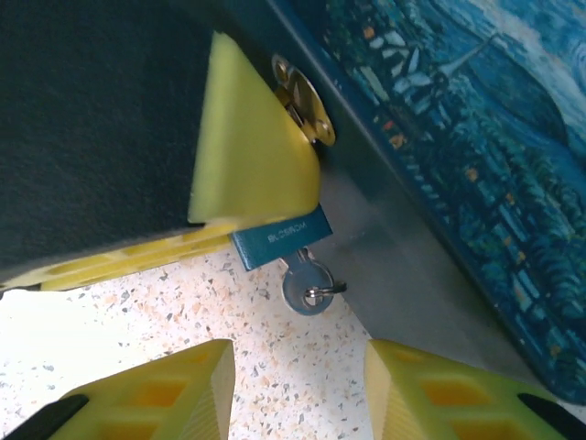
<question>Which object, the point at x=253, y=81 or the point at x=496, y=364, has more distance to the camera?</question>
<answer>The point at x=496, y=364.</answer>
<question>Please tell me the depth of the point at x=480, y=379 as seen from the camera.</question>
<answer>2.7 inches.</answer>
<question>Figure out whether the point at x=287, y=216 or the point at x=283, y=421 is nearer the camera.</question>
<answer>The point at x=287, y=216.</answer>
<question>depth of the point at x=266, y=281</question>
<answer>6.3 inches.</answer>
<question>In this photo, does the point at x=131, y=327 lie less than 3 inches from the point the shot was taken from? (yes/no)</question>
<answer>No.</answer>
<question>Taking depth into account, what's the distance between the point at x=287, y=216 and the point at x=480, y=379?</question>
<answer>1.9 inches.</answer>
